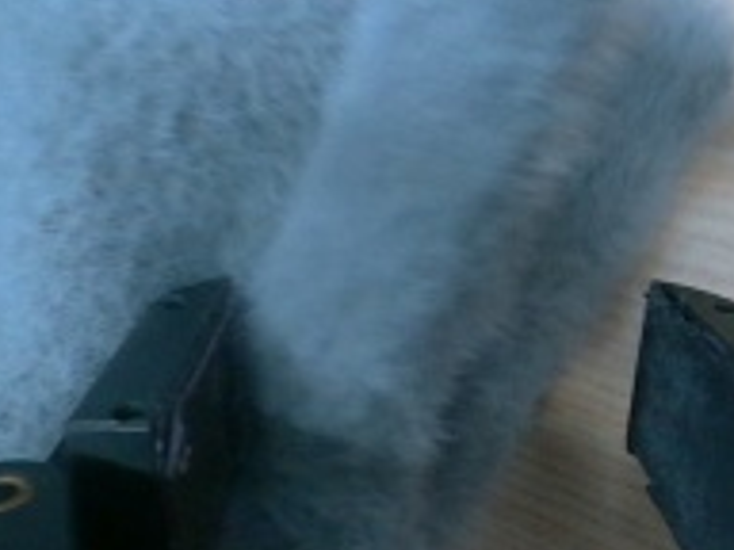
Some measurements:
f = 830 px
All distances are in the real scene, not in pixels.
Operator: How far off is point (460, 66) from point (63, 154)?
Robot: About 4.5 centimeters.
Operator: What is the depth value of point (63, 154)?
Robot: About 9.4 centimeters.
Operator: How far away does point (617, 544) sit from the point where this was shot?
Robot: About 12.1 centimeters.
